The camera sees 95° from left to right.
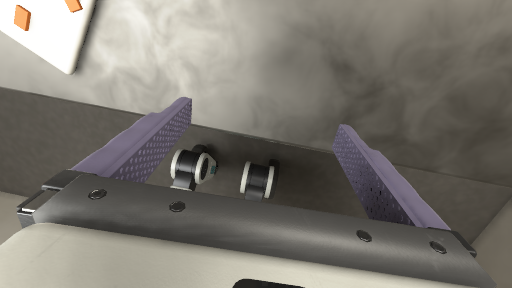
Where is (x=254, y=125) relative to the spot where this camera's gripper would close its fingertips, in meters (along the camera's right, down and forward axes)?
(-0.010, -0.009, 0.133)

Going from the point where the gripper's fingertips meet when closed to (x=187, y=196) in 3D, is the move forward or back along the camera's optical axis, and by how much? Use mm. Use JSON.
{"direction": "back", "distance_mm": 131}

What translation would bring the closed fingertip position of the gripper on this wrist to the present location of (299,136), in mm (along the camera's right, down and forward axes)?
(56, 7, 132)

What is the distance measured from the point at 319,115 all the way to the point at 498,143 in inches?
9.26

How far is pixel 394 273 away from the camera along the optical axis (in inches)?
2.55

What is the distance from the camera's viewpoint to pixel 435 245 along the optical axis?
74 mm

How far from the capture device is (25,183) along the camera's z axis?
1.619 m

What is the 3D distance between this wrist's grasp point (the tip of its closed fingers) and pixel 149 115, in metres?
0.094

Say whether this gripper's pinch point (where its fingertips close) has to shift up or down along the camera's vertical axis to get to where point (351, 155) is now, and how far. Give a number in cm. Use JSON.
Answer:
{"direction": "down", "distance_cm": 2.6}

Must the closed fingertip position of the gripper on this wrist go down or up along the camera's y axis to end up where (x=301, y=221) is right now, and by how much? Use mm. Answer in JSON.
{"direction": "down", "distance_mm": 42}

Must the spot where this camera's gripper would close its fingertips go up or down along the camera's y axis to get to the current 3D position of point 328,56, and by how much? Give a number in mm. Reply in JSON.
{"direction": "up", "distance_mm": 89}

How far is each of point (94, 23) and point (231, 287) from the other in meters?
0.375

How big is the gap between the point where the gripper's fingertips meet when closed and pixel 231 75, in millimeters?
134

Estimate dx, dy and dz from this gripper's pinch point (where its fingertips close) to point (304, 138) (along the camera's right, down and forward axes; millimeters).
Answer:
(63, 10, 132)

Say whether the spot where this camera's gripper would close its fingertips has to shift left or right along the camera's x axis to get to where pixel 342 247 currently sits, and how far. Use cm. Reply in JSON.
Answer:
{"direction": "right", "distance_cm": 1.8}

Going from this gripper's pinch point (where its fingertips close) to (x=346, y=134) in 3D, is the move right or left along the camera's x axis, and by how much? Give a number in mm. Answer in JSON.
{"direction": "right", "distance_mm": 64}

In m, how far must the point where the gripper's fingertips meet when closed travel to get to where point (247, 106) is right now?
0.127

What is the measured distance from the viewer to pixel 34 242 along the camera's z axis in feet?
0.175

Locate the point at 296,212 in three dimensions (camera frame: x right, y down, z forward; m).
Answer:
(0.013, 0.023, 0.078)

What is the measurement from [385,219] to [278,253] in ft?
0.269
